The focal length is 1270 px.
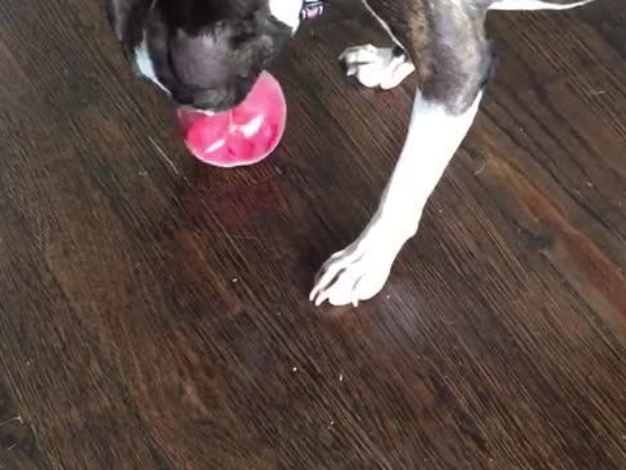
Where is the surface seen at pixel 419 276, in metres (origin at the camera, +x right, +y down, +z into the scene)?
(0.11, 0.04, 1.34)

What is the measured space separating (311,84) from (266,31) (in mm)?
486

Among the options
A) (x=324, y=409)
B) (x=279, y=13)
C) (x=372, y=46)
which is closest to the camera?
(x=279, y=13)

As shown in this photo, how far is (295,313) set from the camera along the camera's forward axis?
131 cm

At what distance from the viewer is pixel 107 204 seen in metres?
1.37

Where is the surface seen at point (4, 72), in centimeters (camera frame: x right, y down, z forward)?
(-36, -19, 148)

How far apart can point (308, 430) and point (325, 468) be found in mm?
43

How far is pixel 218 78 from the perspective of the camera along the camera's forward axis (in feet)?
3.28

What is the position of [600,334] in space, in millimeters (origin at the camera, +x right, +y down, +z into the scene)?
(295, 102, 1311)

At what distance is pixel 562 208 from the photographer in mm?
1401

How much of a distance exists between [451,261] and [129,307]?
13.5 inches

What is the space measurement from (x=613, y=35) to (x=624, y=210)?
260mm

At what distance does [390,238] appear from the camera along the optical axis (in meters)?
1.28

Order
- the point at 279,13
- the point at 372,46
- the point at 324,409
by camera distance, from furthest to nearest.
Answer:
1. the point at 372,46
2. the point at 324,409
3. the point at 279,13

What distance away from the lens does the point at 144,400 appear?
1.25 m

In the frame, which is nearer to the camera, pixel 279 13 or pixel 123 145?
pixel 279 13

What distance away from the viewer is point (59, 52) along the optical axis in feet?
4.94

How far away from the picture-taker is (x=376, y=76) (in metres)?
1.47

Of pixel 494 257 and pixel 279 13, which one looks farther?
pixel 494 257

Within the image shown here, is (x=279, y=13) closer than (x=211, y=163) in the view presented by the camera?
Yes

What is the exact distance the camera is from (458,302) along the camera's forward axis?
4.35 feet

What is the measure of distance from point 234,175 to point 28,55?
1.00ft

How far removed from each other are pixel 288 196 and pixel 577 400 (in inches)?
14.8
